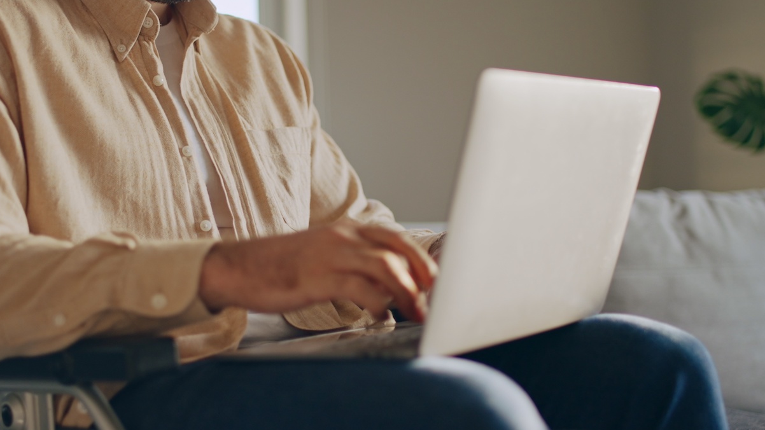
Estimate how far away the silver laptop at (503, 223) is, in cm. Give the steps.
Edge pixels: (229, 356), (657, 88)
Physical span ≈ 41.3 cm
Span in pixels = sqrt((657 - 229)^2 + (356 - 88)^2) = 505 px
Focal length ≈ 870 px
Depth = focal length * physical span / span in pixels = 870 * 41.3 / 505 = 71.2 cm
